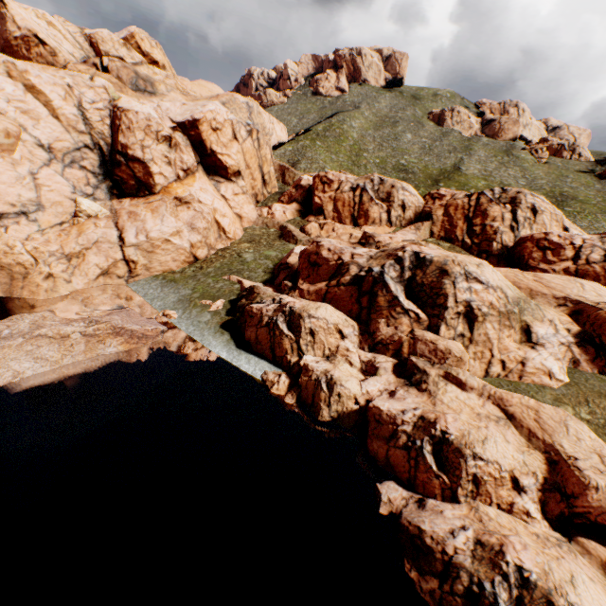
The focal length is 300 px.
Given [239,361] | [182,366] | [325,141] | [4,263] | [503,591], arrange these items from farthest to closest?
[325,141], [4,263], [239,361], [182,366], [503,591]

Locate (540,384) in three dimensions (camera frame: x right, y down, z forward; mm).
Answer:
(15742, 5436, 20109)

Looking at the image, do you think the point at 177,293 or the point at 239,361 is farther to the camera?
the point at 177,293

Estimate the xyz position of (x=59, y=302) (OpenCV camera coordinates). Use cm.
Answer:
(-2090, -4, 2597)

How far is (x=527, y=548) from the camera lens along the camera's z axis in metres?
11.1

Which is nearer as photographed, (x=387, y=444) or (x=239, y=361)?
(x=387, y=444)

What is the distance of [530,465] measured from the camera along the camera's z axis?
549 inches

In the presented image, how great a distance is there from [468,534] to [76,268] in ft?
118

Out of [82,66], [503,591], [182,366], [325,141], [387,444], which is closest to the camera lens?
[503,591]

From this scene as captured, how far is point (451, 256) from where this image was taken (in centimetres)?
2312

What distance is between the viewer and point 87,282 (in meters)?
29.8

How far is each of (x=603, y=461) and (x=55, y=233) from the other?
46129mm

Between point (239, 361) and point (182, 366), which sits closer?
point (182, 366)

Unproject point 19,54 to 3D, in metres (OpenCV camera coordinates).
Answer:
(-35.19, -30.84, 37.59)

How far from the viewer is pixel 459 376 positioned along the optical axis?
1806cm

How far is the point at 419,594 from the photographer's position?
10.9 meters

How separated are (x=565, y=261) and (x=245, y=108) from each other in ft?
154

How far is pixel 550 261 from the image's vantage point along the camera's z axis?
3158 centimetres

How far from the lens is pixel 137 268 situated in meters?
32.2

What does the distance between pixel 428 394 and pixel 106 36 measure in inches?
2735

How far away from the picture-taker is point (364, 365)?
20.6 metres

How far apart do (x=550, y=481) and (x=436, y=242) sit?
3179cm

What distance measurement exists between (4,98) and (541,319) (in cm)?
5269
